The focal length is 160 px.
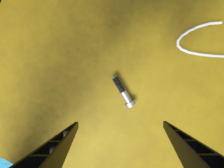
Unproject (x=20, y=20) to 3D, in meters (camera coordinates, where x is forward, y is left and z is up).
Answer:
(0.277, 0.154, 0.107)

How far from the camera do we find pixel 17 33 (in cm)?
28.0

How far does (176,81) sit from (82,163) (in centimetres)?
23.1

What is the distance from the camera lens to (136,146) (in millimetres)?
301

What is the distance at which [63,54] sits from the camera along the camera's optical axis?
0.924 feet

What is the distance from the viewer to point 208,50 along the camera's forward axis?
26.9 centimetres

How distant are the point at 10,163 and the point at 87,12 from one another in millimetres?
1416

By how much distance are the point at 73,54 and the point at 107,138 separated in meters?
0.164

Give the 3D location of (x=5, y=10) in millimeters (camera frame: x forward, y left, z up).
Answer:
(275, 178, 122)

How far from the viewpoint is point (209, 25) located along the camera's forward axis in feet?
0.865

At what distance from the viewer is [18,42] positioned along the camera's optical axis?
11.11 inches

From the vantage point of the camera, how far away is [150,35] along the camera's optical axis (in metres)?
0.270

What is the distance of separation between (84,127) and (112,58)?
0.446 feet

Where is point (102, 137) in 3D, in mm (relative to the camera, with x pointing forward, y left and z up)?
(301, 17, -99)

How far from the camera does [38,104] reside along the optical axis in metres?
0.297

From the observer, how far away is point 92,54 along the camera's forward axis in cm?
27.9

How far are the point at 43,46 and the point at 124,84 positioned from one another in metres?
0.155
